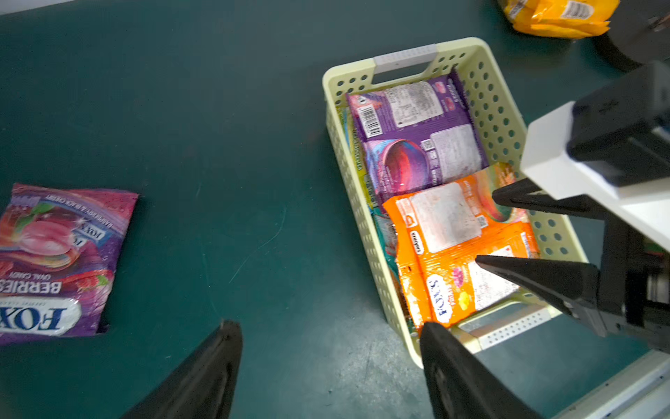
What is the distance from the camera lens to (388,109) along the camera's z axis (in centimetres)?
26.9

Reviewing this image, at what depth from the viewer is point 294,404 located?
262 millimetres

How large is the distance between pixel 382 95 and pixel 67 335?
40.6 centimetres

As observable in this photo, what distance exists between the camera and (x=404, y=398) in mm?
274

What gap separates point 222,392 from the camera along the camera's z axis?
8.3 cm

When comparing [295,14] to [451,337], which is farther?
[295,14]

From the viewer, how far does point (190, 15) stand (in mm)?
343

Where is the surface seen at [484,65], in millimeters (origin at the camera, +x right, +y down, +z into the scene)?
(186, -156, 284)

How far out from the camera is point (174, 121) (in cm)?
31.1

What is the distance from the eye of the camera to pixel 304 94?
0.335 meters

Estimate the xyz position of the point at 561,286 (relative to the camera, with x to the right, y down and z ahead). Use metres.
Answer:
(0.162, 0.056, 0.165)

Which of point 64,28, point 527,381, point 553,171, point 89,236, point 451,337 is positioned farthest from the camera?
point 64,28

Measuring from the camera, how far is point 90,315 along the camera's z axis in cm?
24.1

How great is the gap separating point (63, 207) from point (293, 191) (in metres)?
0.250

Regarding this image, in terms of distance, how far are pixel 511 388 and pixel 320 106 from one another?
1.369 feet

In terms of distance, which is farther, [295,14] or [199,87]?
[295,14]

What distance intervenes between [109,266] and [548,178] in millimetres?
390
